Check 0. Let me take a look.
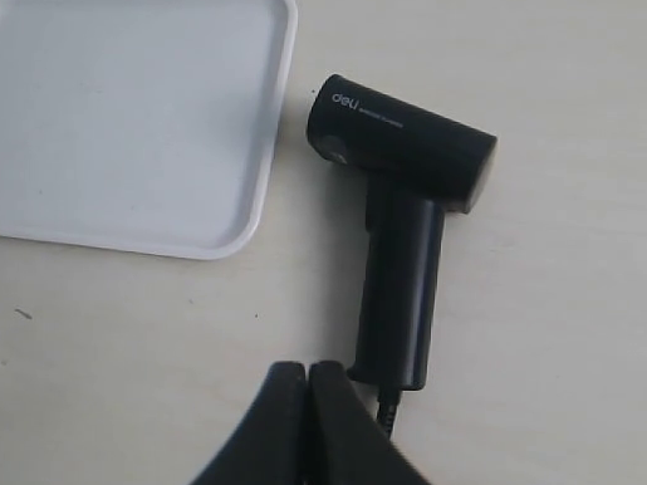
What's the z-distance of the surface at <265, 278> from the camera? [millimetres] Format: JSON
{"estimate_mm": 379}

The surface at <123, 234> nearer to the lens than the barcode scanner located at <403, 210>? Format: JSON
{"estimate": false}

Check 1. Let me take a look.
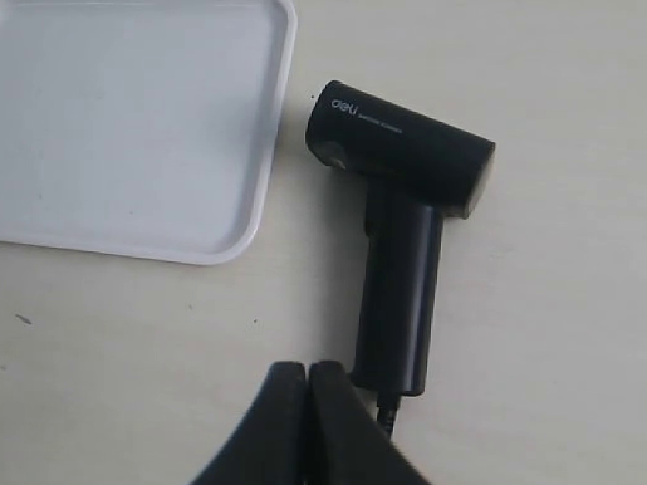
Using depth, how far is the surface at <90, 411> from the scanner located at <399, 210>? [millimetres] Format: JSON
{"estimate_mm": 227}

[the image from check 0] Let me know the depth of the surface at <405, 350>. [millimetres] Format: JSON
{"estimate_mm": 319}

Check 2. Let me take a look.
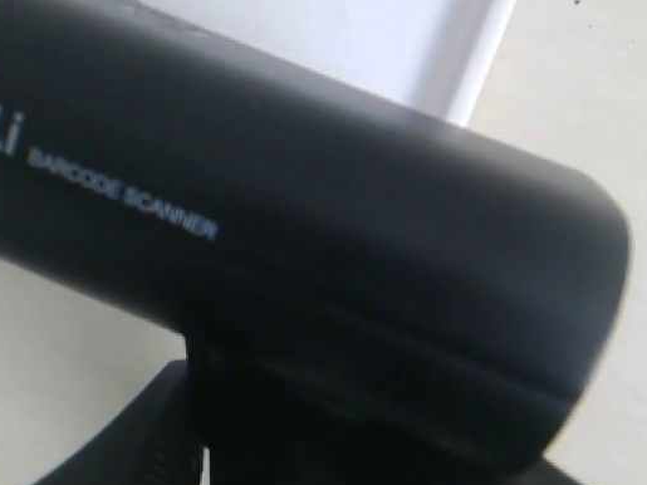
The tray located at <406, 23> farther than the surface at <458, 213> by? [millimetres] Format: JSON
{"estimate_mm": 126}

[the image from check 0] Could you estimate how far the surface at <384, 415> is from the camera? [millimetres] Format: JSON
{"estimate_mm": 328}

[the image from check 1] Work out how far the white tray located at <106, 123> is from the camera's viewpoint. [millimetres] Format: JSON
{"estimate_mm": 436}

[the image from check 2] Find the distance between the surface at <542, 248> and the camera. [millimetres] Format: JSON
{"estimate_mm": 75}

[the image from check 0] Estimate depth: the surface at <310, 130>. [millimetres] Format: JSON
{"estimate_mm": 341}

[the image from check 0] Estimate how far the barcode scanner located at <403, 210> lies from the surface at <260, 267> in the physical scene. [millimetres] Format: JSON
{"estimate_mm": 101}

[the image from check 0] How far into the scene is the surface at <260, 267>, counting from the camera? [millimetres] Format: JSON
{"estimate_mm": 382}

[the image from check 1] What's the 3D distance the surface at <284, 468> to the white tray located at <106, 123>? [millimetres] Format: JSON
{"estimate_mm": 402}

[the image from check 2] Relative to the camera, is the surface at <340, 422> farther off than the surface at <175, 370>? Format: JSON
{"estimate": false}

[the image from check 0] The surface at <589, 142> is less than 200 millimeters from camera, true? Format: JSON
{"estimate": false}

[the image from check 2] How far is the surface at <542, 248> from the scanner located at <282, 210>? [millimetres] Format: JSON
{"estimate_mm": 31}

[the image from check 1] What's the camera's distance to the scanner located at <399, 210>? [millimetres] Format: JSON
{"estimate_mm": 332}

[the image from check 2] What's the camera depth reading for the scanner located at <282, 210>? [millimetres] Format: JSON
{"estimate_mm": 73}

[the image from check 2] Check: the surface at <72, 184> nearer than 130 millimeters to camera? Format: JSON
{"estimate": true}

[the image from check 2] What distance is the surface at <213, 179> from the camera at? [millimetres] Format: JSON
{"estimate_mm": 73}

